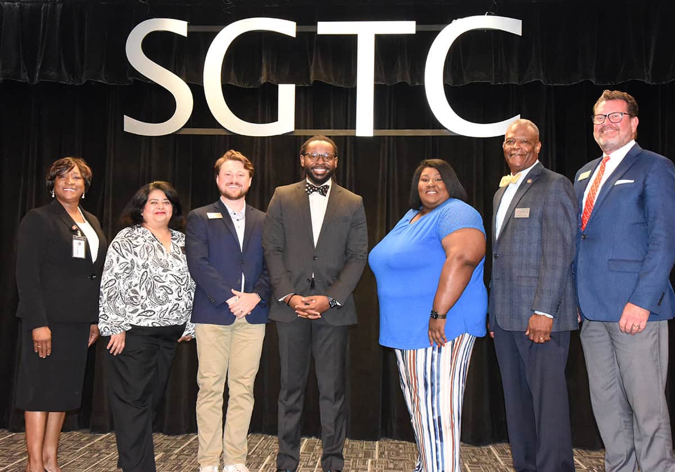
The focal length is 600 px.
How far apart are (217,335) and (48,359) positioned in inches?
39.3

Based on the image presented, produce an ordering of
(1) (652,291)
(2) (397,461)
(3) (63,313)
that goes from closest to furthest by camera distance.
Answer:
1. (1) (652,291)
2. (3) (63,313)
3. (2) (397,461)

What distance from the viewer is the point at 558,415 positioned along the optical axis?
2.88 m

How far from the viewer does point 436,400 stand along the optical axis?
2.69 meters

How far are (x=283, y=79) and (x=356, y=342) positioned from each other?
2.24 metres

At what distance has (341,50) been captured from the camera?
4.78 metres

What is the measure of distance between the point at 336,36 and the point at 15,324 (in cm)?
365

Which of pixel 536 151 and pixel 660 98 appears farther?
pixel 660 98

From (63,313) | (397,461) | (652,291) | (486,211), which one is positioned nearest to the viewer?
(652,291)

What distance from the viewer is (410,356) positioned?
111 inches

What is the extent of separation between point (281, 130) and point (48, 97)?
7.42ft

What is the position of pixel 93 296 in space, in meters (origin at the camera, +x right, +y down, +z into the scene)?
(-1.51, 0.37, 3.67)

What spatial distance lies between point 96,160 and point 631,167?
4295mm

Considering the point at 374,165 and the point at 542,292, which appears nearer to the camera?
the point at 542,292

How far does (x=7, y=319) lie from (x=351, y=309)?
131 inches

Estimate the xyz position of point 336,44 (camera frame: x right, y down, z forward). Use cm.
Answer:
(-1, -154, 478)

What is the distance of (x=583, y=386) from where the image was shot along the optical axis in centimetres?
482

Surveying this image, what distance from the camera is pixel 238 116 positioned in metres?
5.21

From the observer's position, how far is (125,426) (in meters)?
3.20

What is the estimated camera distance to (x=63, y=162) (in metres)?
3.76

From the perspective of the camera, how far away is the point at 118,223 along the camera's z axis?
3492 millimetres

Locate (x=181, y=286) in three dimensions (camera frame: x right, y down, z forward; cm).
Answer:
(-90, 29, 343)

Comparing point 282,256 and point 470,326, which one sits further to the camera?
point 282,256
